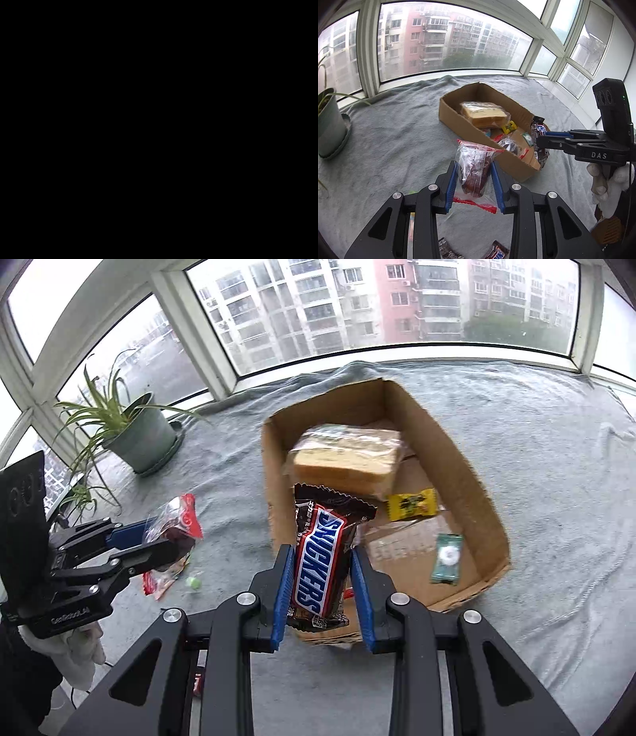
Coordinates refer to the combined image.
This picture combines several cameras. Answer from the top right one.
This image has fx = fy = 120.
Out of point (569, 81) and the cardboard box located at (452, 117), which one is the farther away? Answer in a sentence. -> Of point (569, 81) and the cardboard box located at (452, 117), the camera is farther from point (569, 81).
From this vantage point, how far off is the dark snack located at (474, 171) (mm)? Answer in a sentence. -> Relative to the camera, the dark snack located at (474, 171) sits at a depth of 104 millimetres.
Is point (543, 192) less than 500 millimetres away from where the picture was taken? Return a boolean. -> true
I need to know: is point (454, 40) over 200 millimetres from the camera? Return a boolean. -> true
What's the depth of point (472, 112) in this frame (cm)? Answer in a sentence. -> Looking through the camera, point (472, 112) is about 26.1 centimetres away.
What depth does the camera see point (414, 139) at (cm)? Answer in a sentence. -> Point (414, 139) lies at roughly 23.8 centimetres from the camera.
